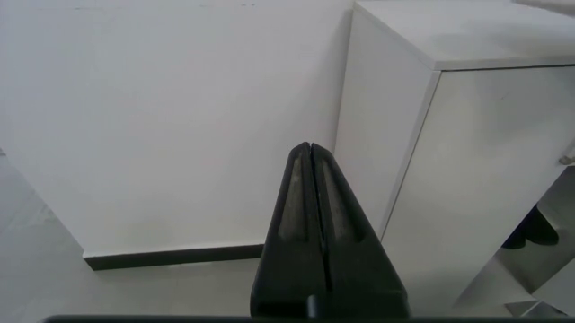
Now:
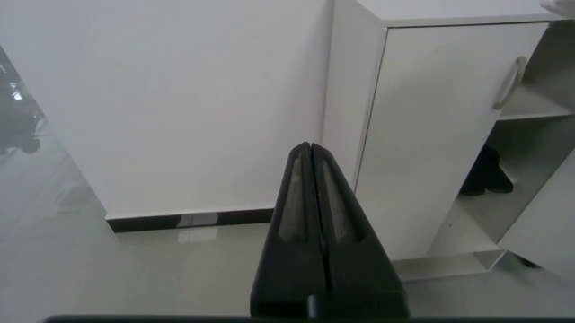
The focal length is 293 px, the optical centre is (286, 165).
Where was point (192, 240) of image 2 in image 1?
[182, 280]
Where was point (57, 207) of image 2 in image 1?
[30, 239]
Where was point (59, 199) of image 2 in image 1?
[33, 229]
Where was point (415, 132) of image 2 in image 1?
[458, 190]
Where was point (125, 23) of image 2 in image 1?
[94, 43]
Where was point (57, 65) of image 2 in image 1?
[11, 92]
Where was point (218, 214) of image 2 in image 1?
[212, 251]
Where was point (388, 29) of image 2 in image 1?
[442, 72]
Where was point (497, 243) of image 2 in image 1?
[531, 293]
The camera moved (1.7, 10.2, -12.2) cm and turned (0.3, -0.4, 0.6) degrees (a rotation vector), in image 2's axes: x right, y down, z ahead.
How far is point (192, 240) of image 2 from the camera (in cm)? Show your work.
Same point in image 1: (182, 280)
Lens distortion: small
With the camera's turn undone = (182, 280) rotated by (-0.3, 0.4, -0.6) degrees = (185, 283)
Parallax in y = 283 - 240 = 43 px
Pixels from centre = 283 - 165 = 118 px
Depth = (focal length × move down - pixels from centre × move ahead) / parallax = (293 × 10.2 - 118 × (-12.2)) / 43 = (2988.6 - (-1439.6)) / 43 = 4428.2 / 43 = 103.0 cm
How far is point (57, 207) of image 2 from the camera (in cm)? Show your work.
Same point in image 1: (30, 239)
Lens distortion: small
With the camera's turn undone = (30, 239) rotated by (-0.3, 0.4, -0.6) degrees = (34, 243)
Parallax in y = 243 - 207 = 36 px
Pixels from centre = 243 - 165 = 78 px
Depth = (focal length × move down - pixels from centre × move ahead) / parallax = (293 × 10.2 - 78 × (-12.2)) / 36 = (2988.6 - (-951.6)) / 36 = 3940.2 / 36 = 109.4 cm
